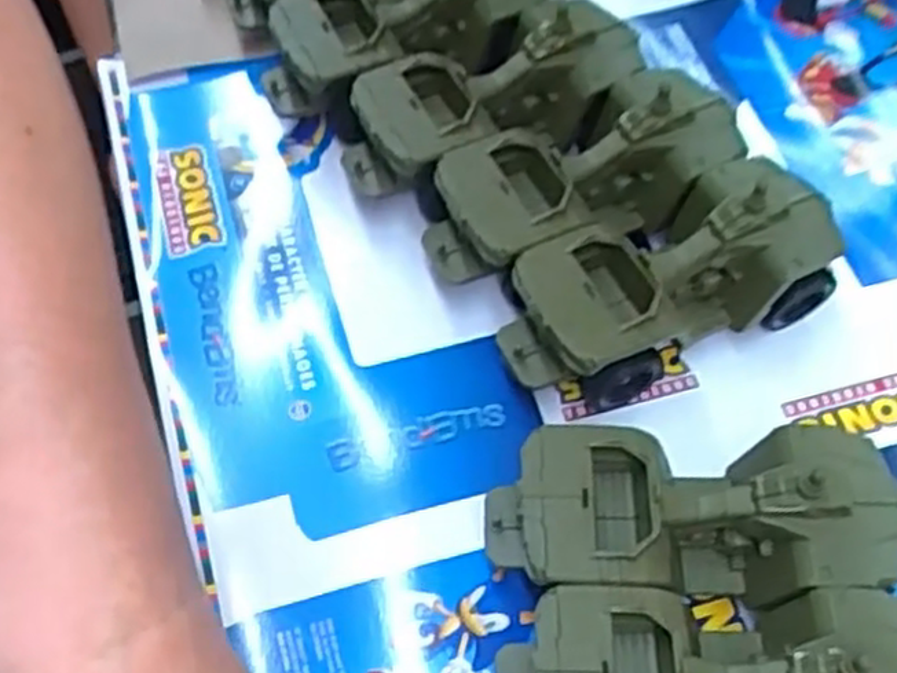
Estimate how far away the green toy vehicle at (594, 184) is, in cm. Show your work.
Opposite edges: (424, 244), (734, 115)
Real size ~ 19.6 cm
Size in the image = sqrt((734 - 424)**2 + (244 - 115)**2) = 336 px
Focal length ~ 970 px
Depth = focal length * real size / size in the image = 970 * 19.6 / 336 = 56.6 cm
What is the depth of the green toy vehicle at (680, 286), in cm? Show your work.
Opposite edges: (505, 359), (827, 205)
Real size ~ 19.6 cm
Size in the image = sqrt((827 - 505)**2 + (359 - 205)**2) = 357 px
Depth = focal length * real size / size in the image = 970 * 19.6 / 357 = 53.3 cm
